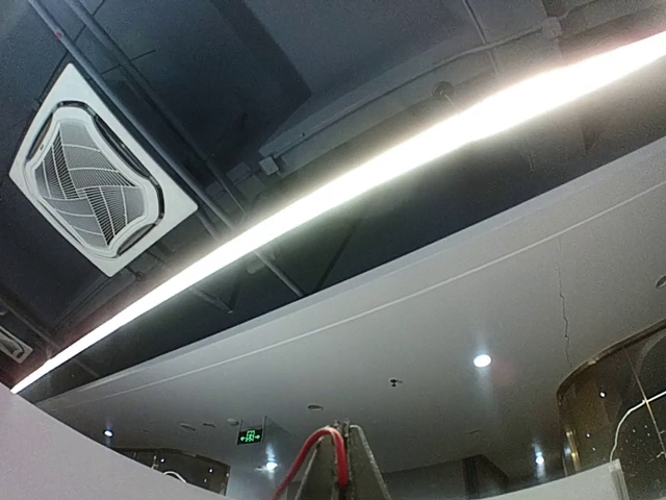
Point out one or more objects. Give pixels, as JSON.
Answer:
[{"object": "red wire", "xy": [340, 456]}]

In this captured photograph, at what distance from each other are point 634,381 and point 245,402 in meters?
3.271

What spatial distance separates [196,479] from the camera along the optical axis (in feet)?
10.872

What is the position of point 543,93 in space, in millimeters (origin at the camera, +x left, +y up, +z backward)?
(-683, 548, -954)

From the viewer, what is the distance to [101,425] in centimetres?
343.3

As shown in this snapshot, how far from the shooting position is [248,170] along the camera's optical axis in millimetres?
1773

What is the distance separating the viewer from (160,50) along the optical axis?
1360 millimetres

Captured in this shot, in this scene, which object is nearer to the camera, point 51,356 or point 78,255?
point 78,255

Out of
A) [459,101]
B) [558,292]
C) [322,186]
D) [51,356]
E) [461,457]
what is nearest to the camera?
[322,186]

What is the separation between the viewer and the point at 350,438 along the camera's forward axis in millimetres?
83

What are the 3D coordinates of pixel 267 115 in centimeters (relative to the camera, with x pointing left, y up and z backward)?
(35.4, 70.0, -161.7)

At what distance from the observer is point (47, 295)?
2460mm

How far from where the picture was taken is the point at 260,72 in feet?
4.844

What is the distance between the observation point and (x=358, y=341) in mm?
1942

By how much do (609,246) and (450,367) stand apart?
120.3 cm

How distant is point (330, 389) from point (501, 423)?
1651 mm

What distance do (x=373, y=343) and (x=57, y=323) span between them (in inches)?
122.96
